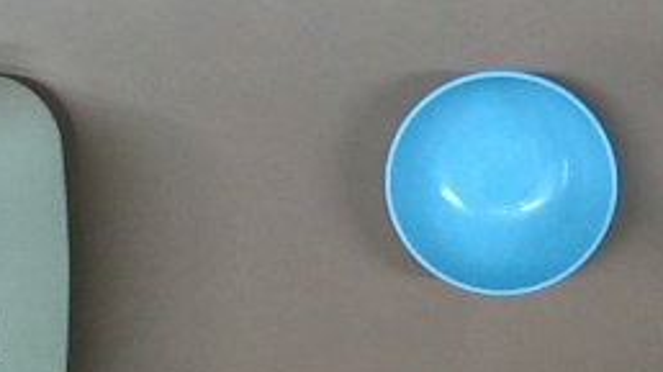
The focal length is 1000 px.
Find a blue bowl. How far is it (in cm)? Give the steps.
Location: (499, 162)
Endpoints: (386, 183), (615, 183)
Apparent span = 615 - 386 = 229 px
Real span ≈ 13.8 cm
Distance from the camera = focal length × real span / apparent span = 1000 × 13.8 / 229 = 60.3 cm
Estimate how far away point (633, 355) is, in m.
0.66
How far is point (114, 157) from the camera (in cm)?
65.0
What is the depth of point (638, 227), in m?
0.64
